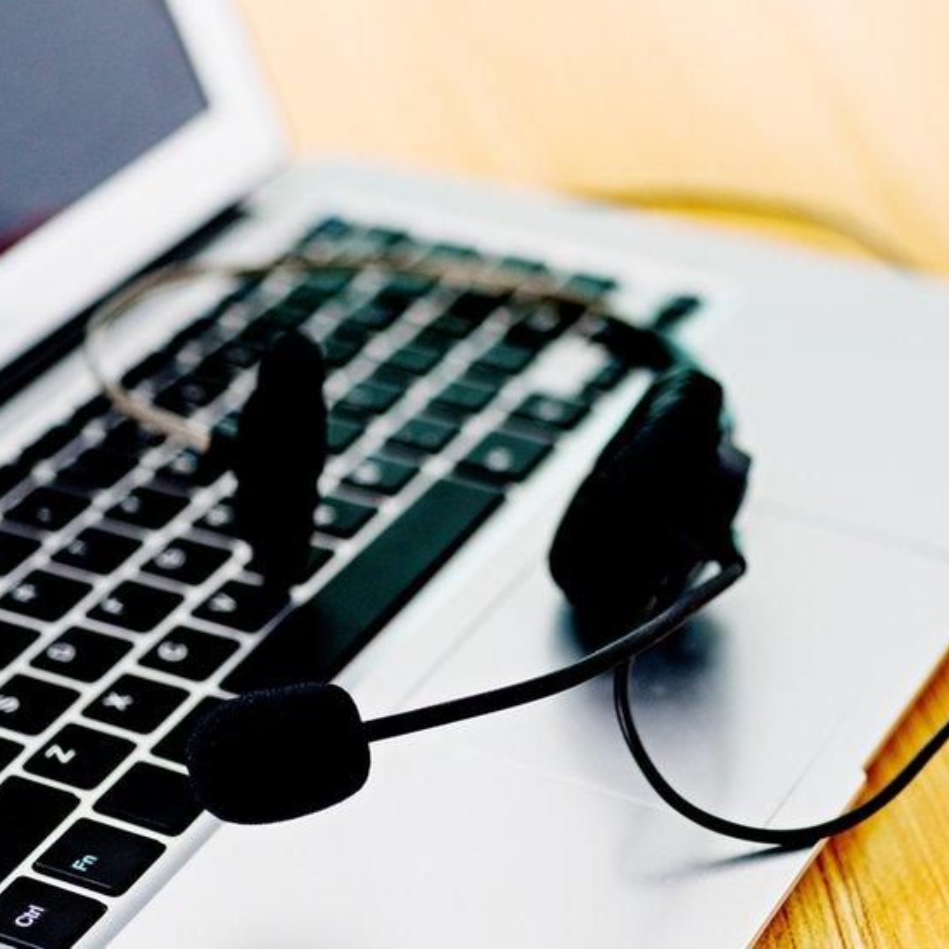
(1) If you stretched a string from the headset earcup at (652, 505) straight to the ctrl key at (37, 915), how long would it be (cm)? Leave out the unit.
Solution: 13.5
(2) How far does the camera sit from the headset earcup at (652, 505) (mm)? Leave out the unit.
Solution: 496
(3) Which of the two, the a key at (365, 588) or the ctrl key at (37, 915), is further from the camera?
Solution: a key
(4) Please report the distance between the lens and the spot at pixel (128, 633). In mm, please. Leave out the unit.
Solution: 512
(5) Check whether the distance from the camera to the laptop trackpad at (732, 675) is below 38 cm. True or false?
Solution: false
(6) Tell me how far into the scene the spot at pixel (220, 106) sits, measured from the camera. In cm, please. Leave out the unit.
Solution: 65.2
